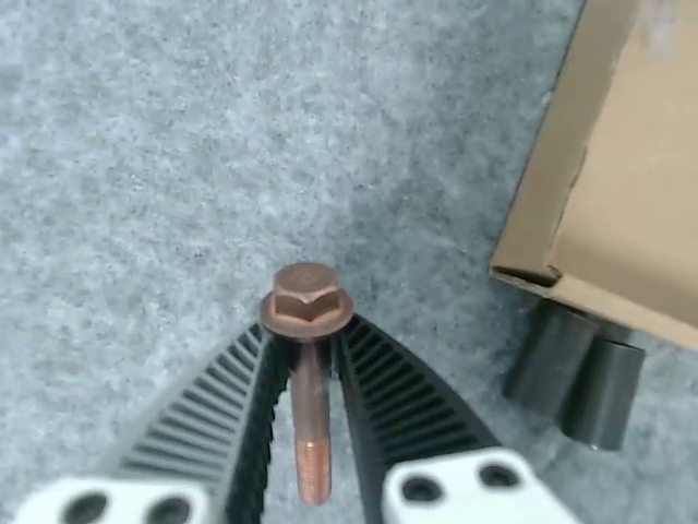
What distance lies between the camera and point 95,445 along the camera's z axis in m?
0.16

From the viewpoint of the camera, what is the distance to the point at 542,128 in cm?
17.3

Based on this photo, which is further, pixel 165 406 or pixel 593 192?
pixel 593 192

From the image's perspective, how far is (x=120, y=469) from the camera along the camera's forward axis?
0.08 metres

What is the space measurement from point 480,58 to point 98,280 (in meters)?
0.15

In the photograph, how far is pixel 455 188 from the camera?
16.9 cm

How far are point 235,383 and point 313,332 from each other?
20 millimetres

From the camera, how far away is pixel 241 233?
6.34 inches

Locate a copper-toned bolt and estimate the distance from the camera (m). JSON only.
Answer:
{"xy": [309, 301], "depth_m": 0.108}

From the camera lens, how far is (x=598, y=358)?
16.5 cm

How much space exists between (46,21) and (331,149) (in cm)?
9.8

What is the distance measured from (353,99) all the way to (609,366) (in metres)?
0.12

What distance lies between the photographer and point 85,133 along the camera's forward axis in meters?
0.16

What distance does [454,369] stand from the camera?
0.17 meters

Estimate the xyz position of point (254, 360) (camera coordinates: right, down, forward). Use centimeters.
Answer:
(-2.0, 2.0, 10.4)

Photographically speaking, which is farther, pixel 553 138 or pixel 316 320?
pixel 553 138

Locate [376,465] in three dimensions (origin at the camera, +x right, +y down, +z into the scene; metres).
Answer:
(0.005, 0.033, 0.082)
